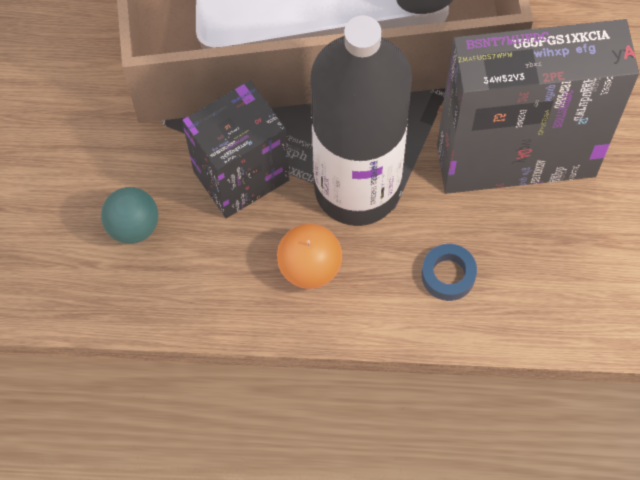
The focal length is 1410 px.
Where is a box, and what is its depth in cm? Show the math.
Pixel: (533, 104)
Edge pixels: (441, 116), (629, 96)
Apparent size = √((629 − 441)² + (116 − 96)²) = 189 px
True size ≈ 18.5 cm
Distance = focal length × true size / apparent size = 1410 × 18.5 / 189 = 138.0 cm
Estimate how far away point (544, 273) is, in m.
1.404
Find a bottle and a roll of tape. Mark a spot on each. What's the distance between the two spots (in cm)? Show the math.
Bottle: pixel (359, 123), depth ≈ 120.9 cm
Roll of tape: pixel (454, 256), depth ≈ 139.6 cm
Offset in the image plane ≈ 15.3 cm
Depth offset = 139.6 − 120.9 = 18.7 cm
Total distance = √(offset in the image plane² + depth offset²) = √(15.3² + 18.7²) = 24.2 cm
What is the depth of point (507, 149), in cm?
135.2
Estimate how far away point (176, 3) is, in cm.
151.9
